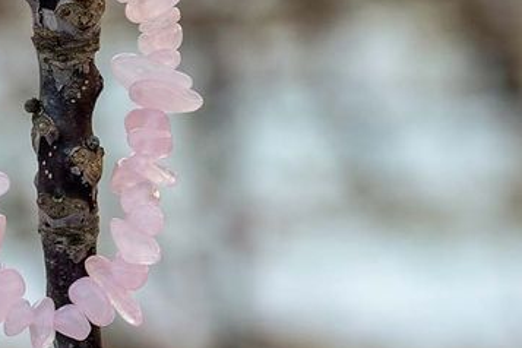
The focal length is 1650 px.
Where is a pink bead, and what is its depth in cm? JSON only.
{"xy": [145, 70], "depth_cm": 22.8}
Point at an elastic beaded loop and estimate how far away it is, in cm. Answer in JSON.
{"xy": [129, 69], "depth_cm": 22.9}
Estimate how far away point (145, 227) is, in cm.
22.4
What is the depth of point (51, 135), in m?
0.194
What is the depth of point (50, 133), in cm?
19.4
